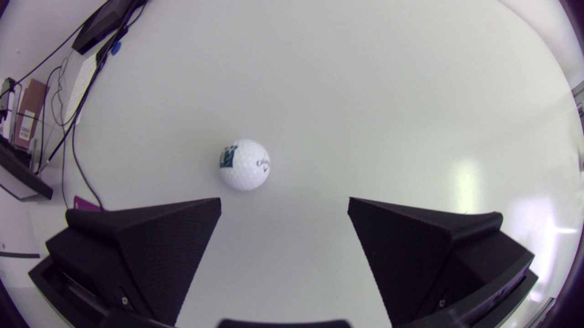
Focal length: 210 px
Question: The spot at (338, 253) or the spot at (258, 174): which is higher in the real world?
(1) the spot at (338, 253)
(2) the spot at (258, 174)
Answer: (2) the spot at (258, 174)

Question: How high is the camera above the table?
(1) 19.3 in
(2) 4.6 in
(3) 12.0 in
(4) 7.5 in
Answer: (4) 7.5 in

